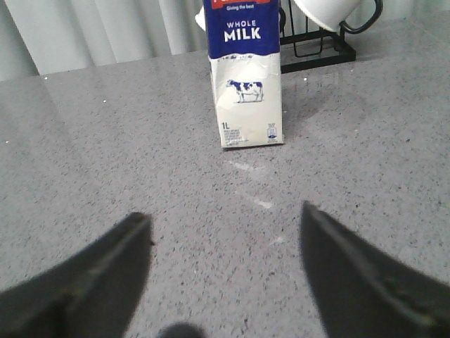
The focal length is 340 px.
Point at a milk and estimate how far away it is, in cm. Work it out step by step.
Pixel: (242, 27)
Opposite edges: (211, 74), (280, 72)
Apparent size = √((280 - 211)² + (74 - 72)²) = 69 px
True size ≈ 7.1 cm
Distance = focal length · true size / apparent size = 340 · 7.1 / 69 = 35.0 cm
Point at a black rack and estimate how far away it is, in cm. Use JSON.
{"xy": [339, 53], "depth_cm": 57.5}
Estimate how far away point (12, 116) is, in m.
0.60
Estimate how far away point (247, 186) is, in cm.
35.8
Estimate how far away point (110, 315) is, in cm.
8.3
